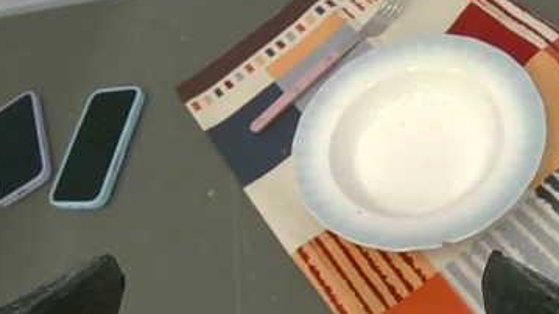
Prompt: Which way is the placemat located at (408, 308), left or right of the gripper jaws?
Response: right

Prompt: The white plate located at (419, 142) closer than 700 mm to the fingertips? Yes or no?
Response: yes

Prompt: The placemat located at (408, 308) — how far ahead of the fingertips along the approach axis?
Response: about 149 mm

